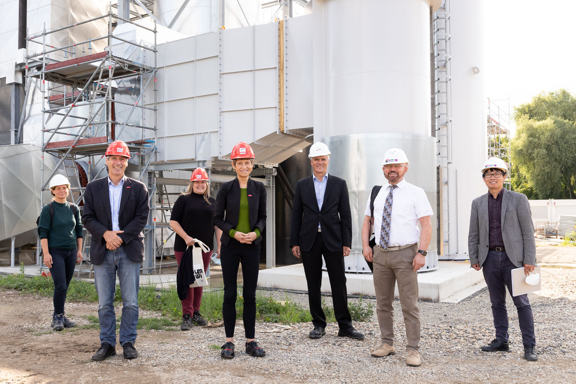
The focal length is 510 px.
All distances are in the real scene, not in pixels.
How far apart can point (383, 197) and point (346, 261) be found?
215 inches

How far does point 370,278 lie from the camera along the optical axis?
9.68 metres

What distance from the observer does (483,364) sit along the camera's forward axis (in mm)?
5078

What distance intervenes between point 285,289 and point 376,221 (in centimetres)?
543

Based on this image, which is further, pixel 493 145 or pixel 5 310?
pixel 493 145

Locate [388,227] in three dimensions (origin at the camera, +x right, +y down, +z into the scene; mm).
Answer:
(1036, 361, 5238)

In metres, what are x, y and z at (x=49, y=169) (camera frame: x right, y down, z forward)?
(-6.93, -0.65, 14.81)

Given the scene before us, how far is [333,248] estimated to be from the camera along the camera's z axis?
5.98 meters

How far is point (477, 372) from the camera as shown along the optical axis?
4.82 metres

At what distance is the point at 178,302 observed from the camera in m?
7.94

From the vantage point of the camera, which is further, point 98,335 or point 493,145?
point 493,145

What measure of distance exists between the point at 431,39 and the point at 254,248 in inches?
497

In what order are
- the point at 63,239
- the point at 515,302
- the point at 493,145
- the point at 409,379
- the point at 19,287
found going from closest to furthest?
the point at 409,379
the point at 515,302
the point at 63,239
the point at 19,287
the point at 493,145

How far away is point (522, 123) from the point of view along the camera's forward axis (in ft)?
123

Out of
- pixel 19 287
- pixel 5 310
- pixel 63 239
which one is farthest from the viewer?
pixel 19 287

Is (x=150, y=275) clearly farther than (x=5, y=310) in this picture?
Yes

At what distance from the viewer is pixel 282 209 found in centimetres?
1756

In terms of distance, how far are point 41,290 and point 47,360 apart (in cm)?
534

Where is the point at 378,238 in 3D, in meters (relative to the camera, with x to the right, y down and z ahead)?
(0.95, 0.49, 5.34)

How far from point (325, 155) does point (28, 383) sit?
3.81 meters

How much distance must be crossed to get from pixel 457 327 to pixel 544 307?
2470 mm

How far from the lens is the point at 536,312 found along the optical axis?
7.90 metres

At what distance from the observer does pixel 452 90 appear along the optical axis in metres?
15.7
